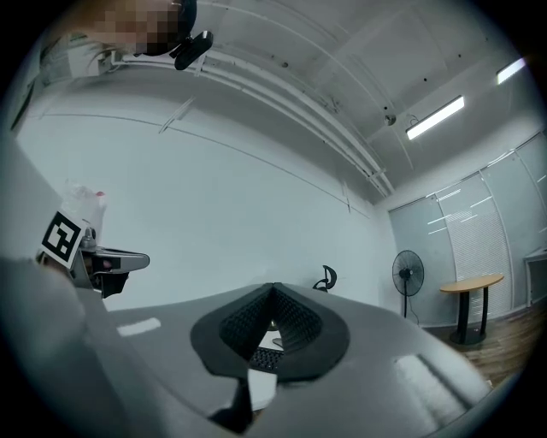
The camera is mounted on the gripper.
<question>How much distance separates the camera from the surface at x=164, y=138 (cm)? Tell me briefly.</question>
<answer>The estimated depth of the surface at x=164, y=138 from the camera is 80.7 cm.</answer>
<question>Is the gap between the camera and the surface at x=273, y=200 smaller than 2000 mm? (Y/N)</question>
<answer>Y.</answer>
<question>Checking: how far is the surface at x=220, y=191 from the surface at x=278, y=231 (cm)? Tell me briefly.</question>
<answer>The Euclidean distance from the surface at x=220, y=191 to the surface at x=278, y=231 measures 57.1 cm.</answer>
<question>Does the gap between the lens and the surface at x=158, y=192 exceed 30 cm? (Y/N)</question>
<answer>Y.</answer>
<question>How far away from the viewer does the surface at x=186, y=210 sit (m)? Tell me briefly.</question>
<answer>The camera sees the surface at x=186, y=210 at a depth of 0.774 m.</answer>
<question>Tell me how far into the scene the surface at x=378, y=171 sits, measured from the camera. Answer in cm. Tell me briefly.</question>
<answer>The distance between the lens and the surface at x=378, y=171 is 186.8 cm.</answer>
